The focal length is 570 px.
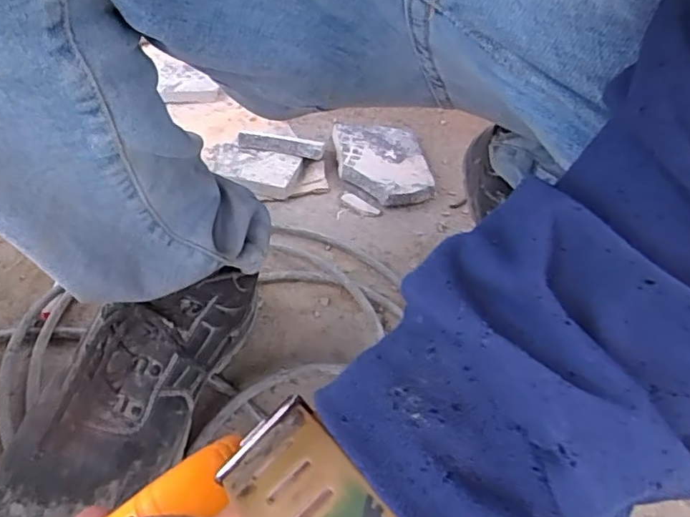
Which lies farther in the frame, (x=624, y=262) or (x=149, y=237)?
(x=149, y=237)

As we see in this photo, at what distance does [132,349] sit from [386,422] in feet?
0.982

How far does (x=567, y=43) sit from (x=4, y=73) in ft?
0.668

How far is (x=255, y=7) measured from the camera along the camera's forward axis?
10.37 inches

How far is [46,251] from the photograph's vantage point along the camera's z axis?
271 mm

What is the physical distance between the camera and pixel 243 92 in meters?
0.368

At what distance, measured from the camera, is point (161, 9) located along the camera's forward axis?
214mm

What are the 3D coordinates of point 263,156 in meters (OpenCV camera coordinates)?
(-0.107, -0.135, 0.729)

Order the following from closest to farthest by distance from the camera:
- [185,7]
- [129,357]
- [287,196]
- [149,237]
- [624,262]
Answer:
[624,262], [185,7], [149,237], [129,357], [287,196]

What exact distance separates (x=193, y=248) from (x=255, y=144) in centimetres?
40.2

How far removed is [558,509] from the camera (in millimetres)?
134

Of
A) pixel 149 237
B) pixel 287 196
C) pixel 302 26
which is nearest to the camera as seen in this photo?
pixel 302 26

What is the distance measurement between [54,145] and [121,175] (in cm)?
4.5

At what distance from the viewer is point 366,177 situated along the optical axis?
0.707 meters

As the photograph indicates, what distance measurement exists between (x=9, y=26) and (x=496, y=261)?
0.577ft

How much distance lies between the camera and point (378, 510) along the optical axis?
0.124 metres

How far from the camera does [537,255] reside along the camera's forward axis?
0.131 m

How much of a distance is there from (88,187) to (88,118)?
5.8cm

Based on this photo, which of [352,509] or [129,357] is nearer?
[352,509]

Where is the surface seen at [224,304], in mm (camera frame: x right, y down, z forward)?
(-87, 32, 409)

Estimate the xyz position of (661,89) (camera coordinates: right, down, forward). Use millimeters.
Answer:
(77, -42, 139)

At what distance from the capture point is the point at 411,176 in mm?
709

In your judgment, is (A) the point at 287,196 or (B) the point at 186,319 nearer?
(B) the point at 186,319
